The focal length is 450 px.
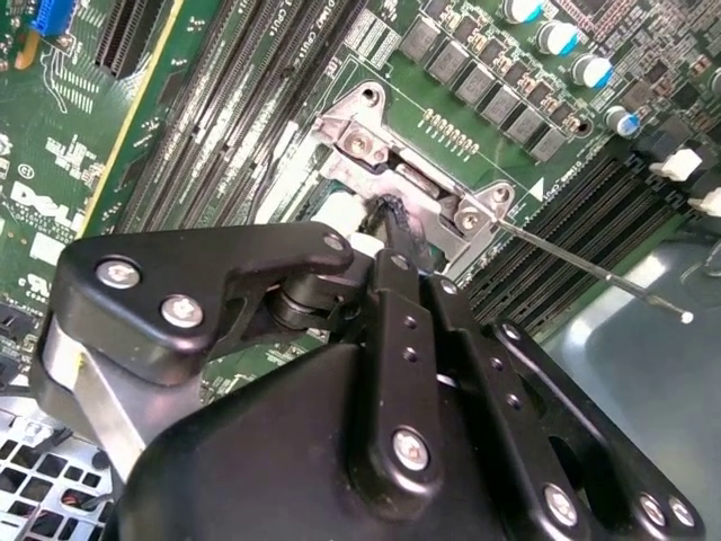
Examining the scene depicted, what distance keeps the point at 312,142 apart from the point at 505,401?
0.099 metres

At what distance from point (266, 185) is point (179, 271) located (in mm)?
78

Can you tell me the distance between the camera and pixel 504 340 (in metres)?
0.120

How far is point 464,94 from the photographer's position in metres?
0.132

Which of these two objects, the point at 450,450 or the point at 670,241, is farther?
the point at 670,241

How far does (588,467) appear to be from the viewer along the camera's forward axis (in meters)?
0.096

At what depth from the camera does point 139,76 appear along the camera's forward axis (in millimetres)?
137

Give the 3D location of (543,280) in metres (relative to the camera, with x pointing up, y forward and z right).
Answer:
(-0.005, 0.172, 0.071)

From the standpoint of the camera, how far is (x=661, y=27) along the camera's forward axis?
129 millimetres

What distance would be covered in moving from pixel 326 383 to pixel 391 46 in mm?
102

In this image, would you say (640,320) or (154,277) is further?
(640,320)

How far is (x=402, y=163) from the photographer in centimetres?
14.8

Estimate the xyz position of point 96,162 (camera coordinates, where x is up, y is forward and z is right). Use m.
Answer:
(0.036, 0.151, -0.090)

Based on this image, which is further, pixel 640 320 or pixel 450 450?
pixel 640 320

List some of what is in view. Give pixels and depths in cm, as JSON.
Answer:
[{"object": "cpu", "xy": [339, 210], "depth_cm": 15.1}, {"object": "thin metal lever", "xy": [563, 257], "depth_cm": 12.4}]

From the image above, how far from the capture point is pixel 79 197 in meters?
0.158

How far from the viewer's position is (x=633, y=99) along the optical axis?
137 mm

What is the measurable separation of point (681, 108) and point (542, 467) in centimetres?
12.9
